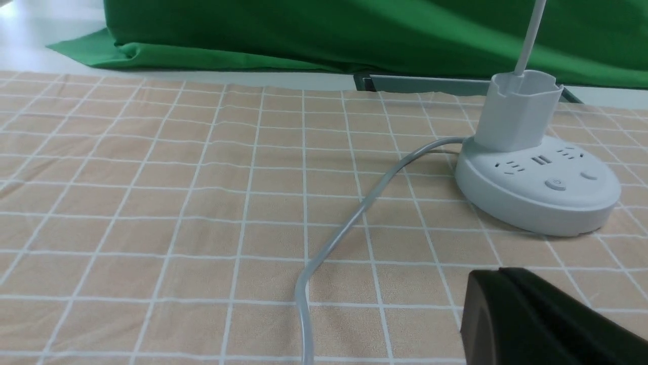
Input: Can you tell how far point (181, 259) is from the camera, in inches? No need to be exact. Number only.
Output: 13
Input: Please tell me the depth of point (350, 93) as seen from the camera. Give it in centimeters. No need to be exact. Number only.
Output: 60
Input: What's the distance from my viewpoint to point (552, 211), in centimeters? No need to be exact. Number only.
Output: 37
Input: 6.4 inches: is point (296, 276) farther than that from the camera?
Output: Yes.
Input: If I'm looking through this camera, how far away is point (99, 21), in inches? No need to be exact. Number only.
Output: 29
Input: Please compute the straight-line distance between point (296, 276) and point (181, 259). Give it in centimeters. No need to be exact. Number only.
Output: 9
